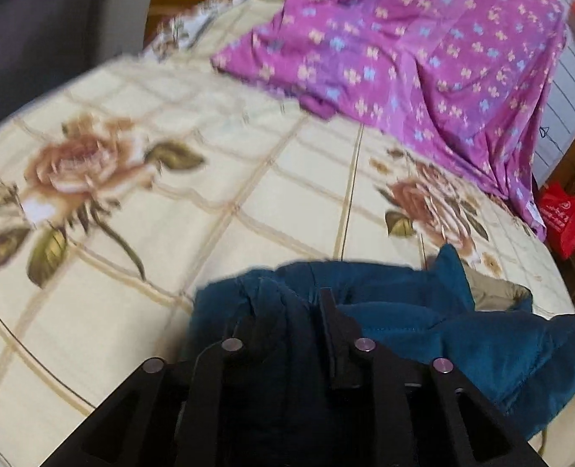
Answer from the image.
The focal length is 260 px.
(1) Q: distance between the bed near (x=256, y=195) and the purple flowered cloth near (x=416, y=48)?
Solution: 80.1 cm
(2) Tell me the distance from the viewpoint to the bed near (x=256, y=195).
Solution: 25.5 cm
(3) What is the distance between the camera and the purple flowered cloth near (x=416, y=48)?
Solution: 60.3 cm
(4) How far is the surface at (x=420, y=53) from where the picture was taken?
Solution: 60.5 cm
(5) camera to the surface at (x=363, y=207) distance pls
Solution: 30.4 cm
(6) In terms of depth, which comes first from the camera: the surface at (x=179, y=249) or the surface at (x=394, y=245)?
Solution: the surface at (x=179, y=249)
